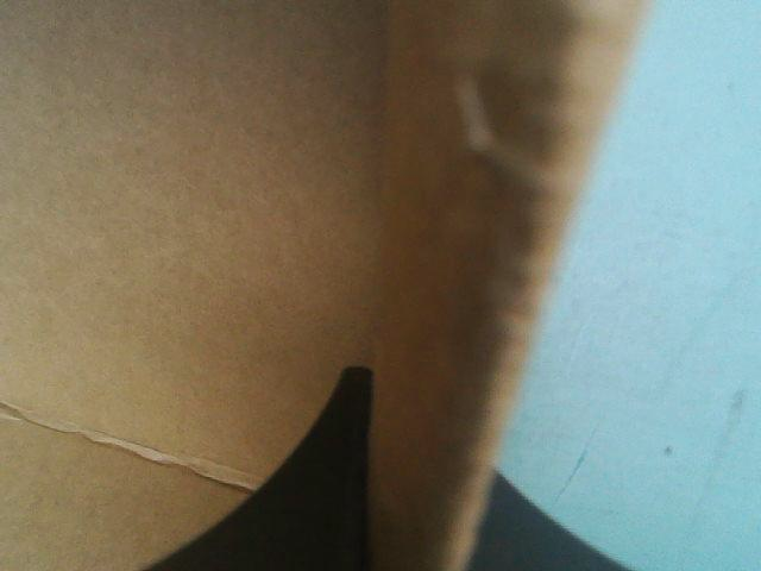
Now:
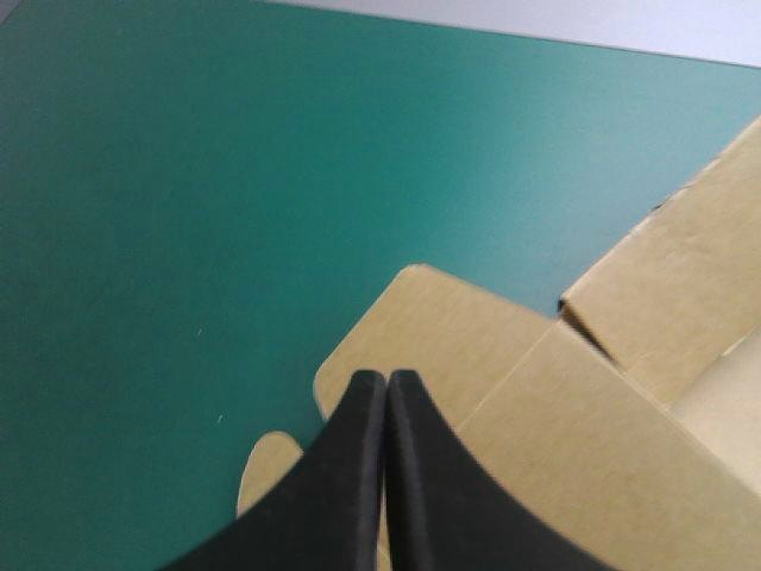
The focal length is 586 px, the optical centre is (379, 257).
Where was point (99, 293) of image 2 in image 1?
out of view
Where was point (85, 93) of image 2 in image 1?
out of view
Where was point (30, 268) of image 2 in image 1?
out of view
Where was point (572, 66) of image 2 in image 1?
out of view
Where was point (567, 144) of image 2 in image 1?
out of view
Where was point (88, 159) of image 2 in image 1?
out of view
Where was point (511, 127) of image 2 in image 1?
out of view
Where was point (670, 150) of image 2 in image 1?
out of view
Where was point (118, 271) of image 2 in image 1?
out of view
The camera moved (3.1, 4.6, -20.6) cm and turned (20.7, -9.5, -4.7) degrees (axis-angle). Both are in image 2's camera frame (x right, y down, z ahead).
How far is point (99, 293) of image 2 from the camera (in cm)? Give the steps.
Match in image 1: out of view, so can't triangulate
Estimated depth ≈ 55.9 cm
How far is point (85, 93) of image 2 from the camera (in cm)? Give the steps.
Match in image 1: out of view, so can't triangulate
Estimated depth ≈ 70.6 cm
